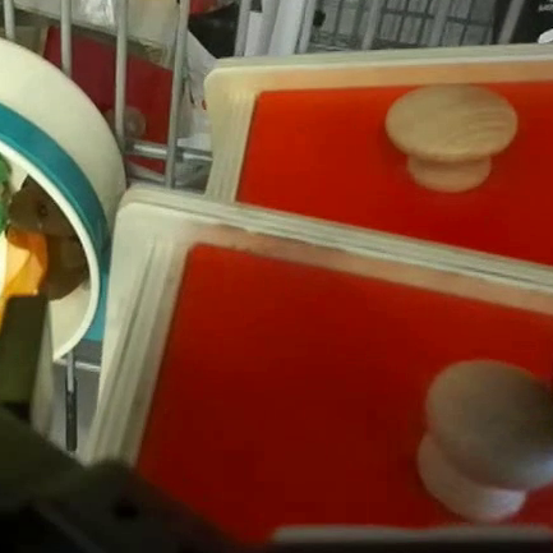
width of the round wooden knob seen at (451, 121) in scene - 32 mm
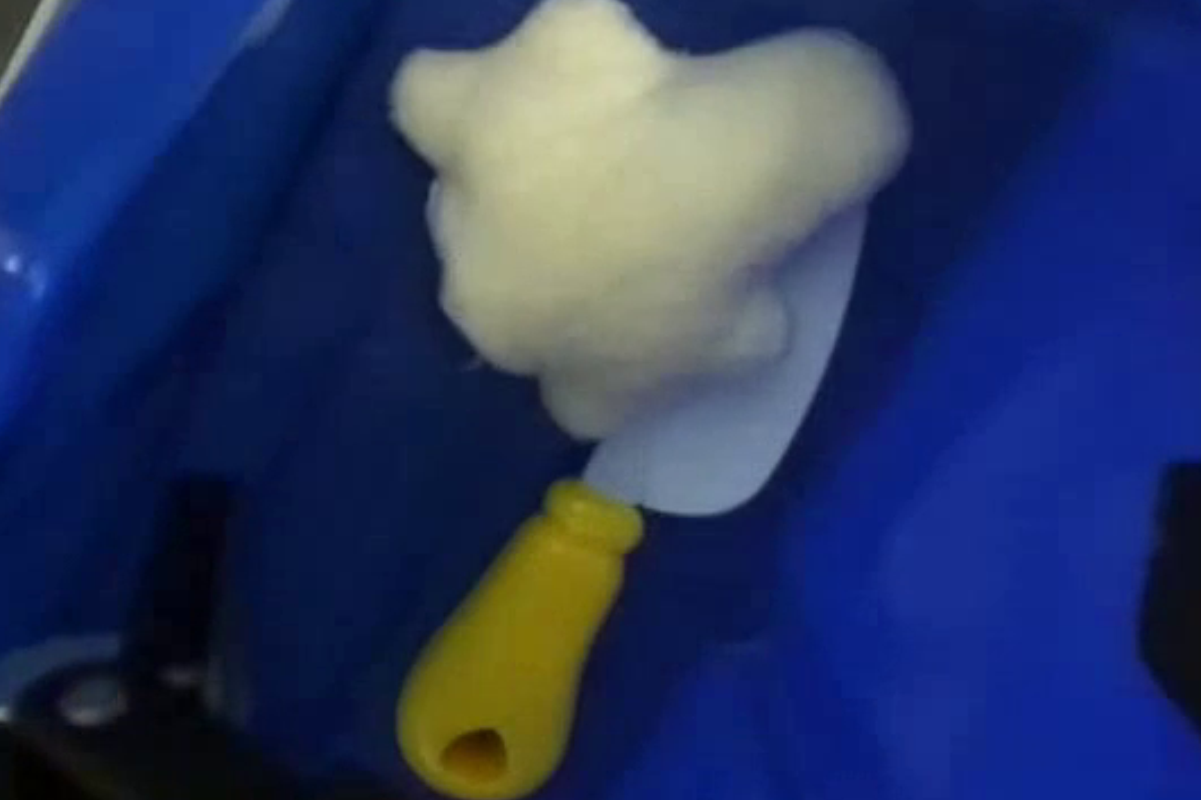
width of the yellow handle seen at (491, 685) in scene - 21 mm
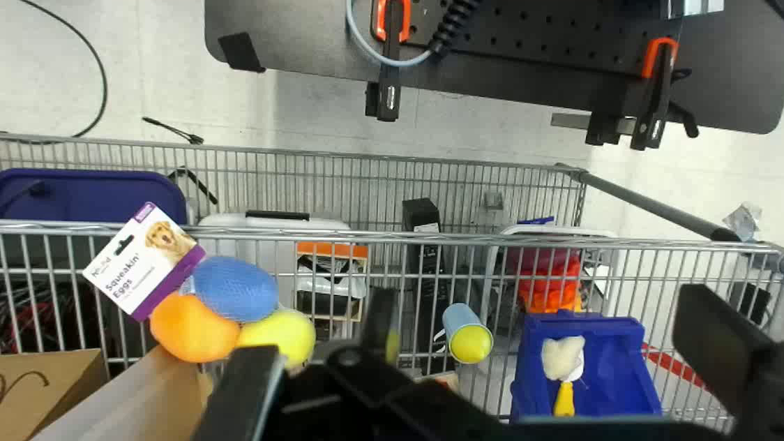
width of the blue egg seen at (237, 290) in scene - 59 mm
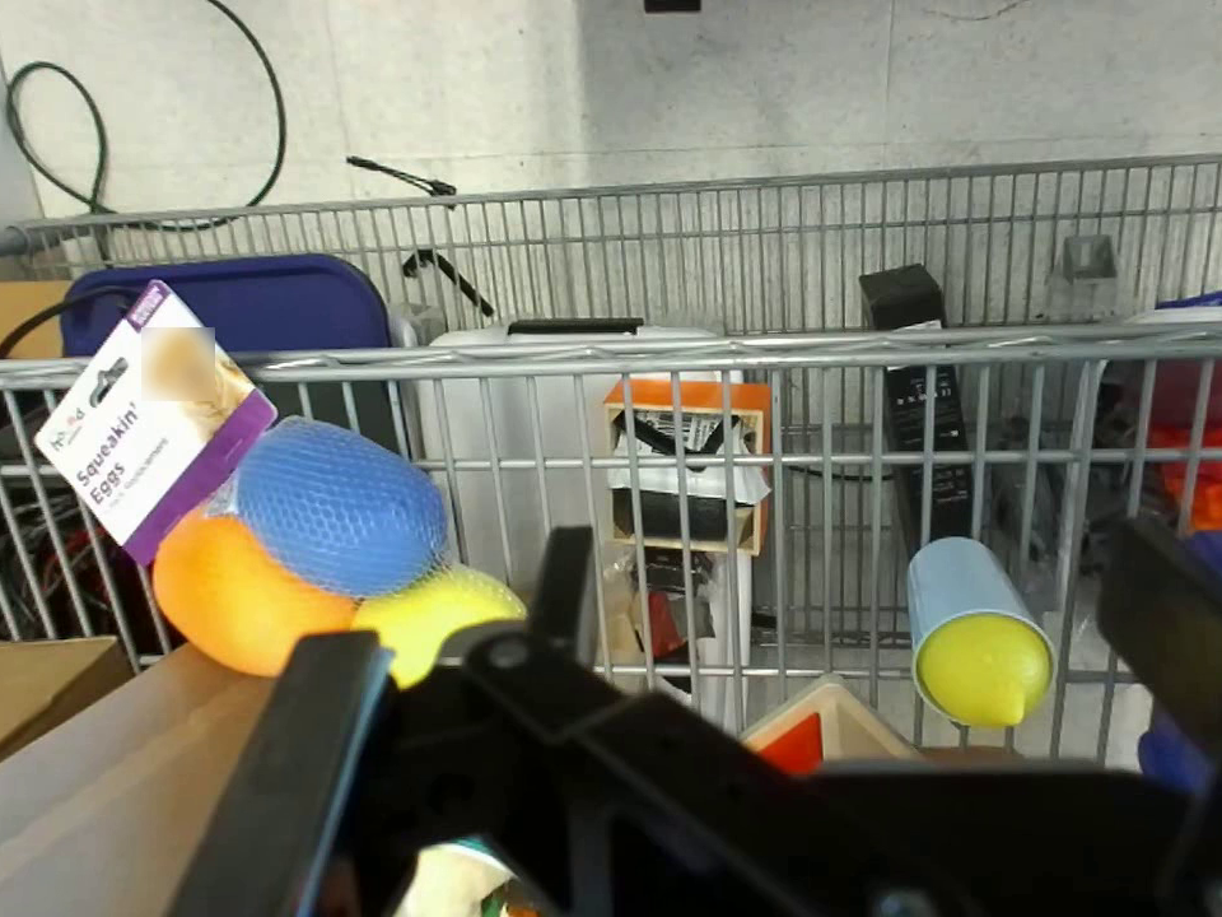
width of the blue ball seen at (337, 504) in scene - 57 mm
